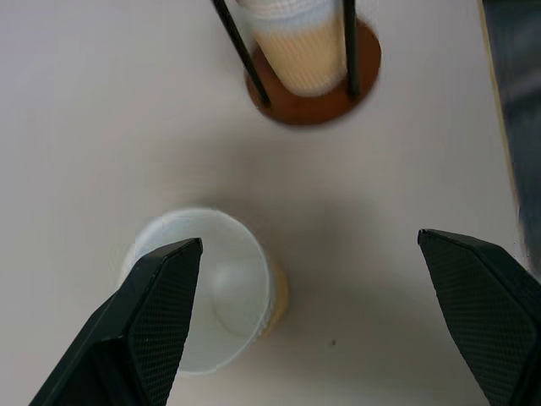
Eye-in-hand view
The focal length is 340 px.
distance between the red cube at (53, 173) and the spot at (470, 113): can't see any red cube
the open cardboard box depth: no open cardboard box visible
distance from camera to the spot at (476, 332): 76 millimeters
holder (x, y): (317, 110)
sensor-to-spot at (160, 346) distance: 71 millimeters
